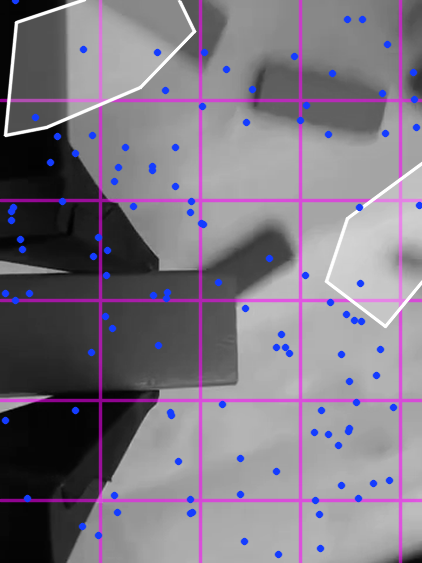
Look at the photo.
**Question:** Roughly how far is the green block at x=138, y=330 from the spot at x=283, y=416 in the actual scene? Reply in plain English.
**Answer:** Looks like 219 mm.

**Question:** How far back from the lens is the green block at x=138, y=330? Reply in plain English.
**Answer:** That's 90 mm.

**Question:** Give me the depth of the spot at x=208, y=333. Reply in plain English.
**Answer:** Roughly 92 mm.

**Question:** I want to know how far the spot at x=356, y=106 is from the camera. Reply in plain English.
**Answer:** The camera is 222 mm from the spot at x=356, y=106.

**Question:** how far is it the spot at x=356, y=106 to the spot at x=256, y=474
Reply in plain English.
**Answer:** Estimated: 261 mm.

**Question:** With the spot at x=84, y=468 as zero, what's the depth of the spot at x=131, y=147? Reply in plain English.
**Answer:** 158 mm more distance.

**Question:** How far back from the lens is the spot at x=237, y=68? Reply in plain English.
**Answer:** 221 mm or so.

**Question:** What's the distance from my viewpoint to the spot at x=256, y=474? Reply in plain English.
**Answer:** 285 mm or so.

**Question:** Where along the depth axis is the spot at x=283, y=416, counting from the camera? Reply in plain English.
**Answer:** The spot at x=283, y=416 sits about 277 mm away.

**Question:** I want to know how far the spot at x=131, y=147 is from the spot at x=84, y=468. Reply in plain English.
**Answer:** 194 mm

